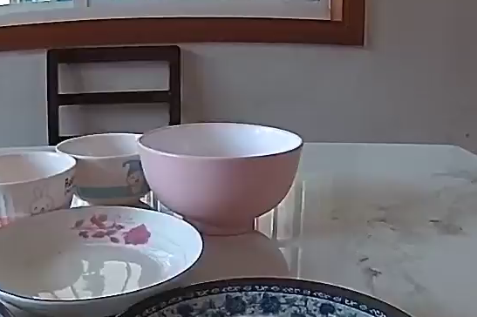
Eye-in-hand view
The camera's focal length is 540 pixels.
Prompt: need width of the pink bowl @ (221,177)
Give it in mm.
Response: 129 millimetres

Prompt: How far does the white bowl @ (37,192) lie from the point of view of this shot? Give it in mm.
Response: 444 millimetres

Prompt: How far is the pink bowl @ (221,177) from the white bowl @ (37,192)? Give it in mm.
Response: 156 millimetres

